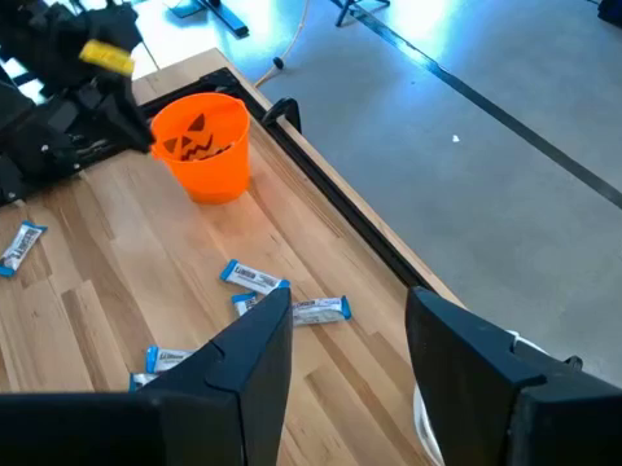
1. Range to pixel x=258, y=168, in meters? Leave out the unit.
0.712
2. Where along the depth axis is pixel x=476, y=67, counting from the camera, in meters? Leave out the unit.
2.207
3. is pixel x=390, y=414 nearer to camera compared to pixel x=324, y=114
yes
4. From where this photo was taken, how far away is pixel x=391, y=394, in meters? Leave out the unit.
0.500
5. With pixel x=49, y=115 as zero, what's the depth of pixel x=153, y=67, in meters? Leave out the unit.
2.020
